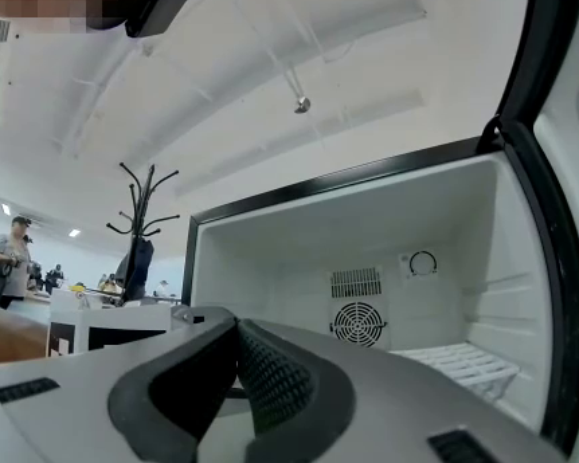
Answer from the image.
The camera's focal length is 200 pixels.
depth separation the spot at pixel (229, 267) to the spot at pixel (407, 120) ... 3.3 m
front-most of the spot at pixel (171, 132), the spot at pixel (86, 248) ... the spot at pixel (171, 132)
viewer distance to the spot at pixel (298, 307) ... 0.5 m
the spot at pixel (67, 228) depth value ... 3.6 m
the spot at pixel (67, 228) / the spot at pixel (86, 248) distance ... 0.9 m
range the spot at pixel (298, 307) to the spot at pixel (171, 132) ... 4.2 m
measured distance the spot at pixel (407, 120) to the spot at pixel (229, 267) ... 4.8 m
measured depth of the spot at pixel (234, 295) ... 0.4 m
